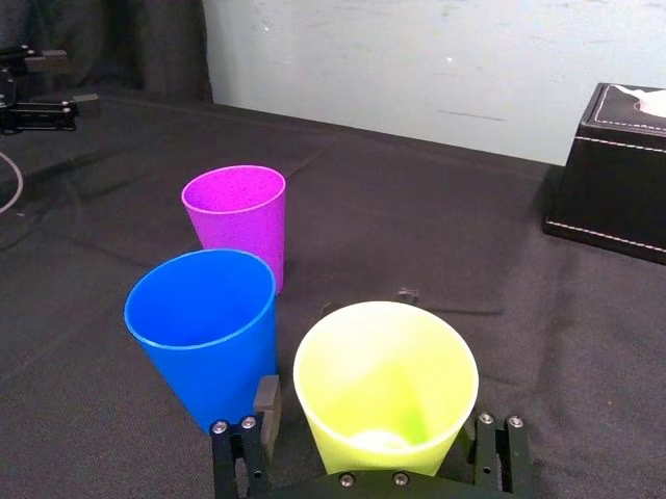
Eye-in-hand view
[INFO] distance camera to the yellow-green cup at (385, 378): 17.8 cm
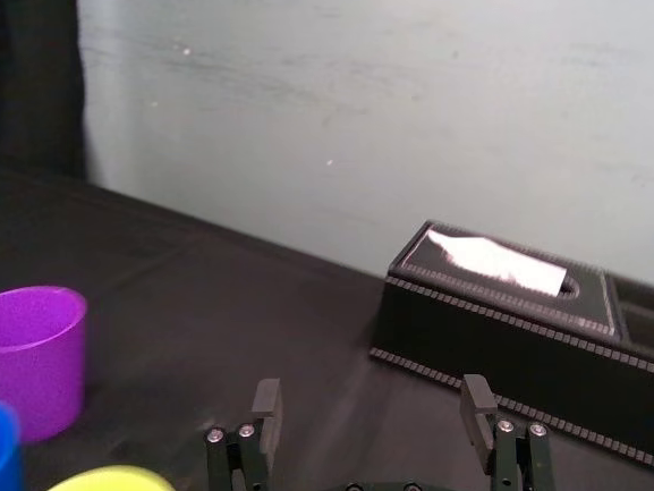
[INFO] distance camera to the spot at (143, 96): 92.5 cm
